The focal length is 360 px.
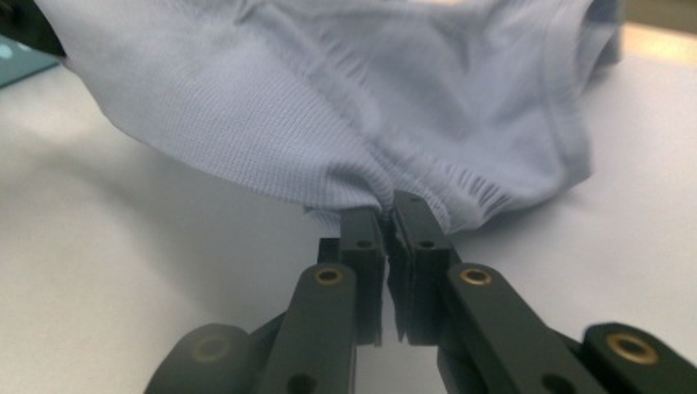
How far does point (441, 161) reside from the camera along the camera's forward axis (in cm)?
16.0

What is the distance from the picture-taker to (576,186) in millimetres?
187

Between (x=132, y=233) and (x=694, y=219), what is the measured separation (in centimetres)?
27.8

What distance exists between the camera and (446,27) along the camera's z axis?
0.576 ft

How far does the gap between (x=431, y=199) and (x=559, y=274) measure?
7.4 cm

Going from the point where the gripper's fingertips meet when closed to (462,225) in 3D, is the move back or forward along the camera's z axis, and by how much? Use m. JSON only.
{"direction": "forward", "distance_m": 0.047}

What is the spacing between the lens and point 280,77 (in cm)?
12.6

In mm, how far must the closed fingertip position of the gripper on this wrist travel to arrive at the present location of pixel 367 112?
56

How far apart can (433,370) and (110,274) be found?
0.151 meters

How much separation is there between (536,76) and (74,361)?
23.6cm

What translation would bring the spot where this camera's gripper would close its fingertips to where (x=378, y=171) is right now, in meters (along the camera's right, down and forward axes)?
(0.001, -0.015, 0.004)

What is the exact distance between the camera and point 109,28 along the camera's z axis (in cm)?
12.1

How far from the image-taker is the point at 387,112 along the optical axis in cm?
16.2

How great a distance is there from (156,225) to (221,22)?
4.28 inches

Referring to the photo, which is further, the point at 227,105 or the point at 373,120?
the point at 373,120

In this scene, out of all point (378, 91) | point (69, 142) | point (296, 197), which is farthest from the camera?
point (69, 142)

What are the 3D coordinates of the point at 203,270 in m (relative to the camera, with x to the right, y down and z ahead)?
(-0.068, 0.035, 0.168)

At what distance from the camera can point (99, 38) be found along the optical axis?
121 millimetres

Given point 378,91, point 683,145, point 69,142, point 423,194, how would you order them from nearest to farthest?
point 423,194, point 378,91, point 683,145, point 69,142

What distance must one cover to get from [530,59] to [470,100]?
0.105 ft

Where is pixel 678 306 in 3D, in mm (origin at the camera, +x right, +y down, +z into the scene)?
(135, 45, 145)

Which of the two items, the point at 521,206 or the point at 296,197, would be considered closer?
the point at 296,197

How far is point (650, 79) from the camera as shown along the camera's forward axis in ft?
0.796

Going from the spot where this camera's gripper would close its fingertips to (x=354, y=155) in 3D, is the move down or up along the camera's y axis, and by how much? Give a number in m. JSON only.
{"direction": "up", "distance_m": 0.020}

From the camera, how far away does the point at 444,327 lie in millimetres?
77

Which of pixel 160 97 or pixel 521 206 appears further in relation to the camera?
pixel 521 206

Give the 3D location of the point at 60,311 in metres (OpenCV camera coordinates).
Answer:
(-0.128, 0.051, 0.158)
